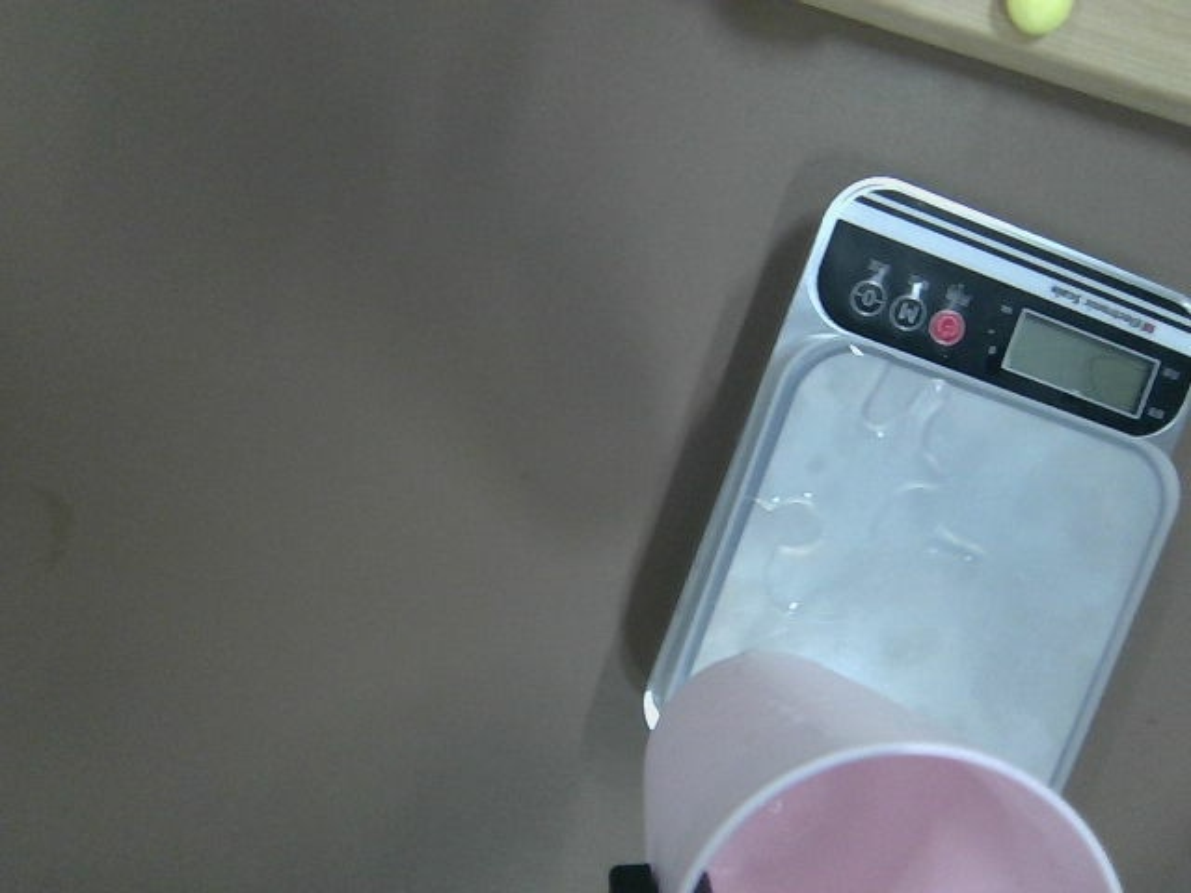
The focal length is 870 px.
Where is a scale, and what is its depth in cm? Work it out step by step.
Location: (944, 512)
Endpoints: (740, 441), (1141, 591)
Size in pixels = √((1141 - 740)² + (591 - 441)²) = 428 px
Real size ≈ 14.5 cm
Depth = focal length × real size / size in pixels = 870 × 14.5 / 428 = 29.5 cm
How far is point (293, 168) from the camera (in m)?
0.286
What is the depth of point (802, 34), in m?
0.294
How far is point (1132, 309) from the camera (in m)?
0.293
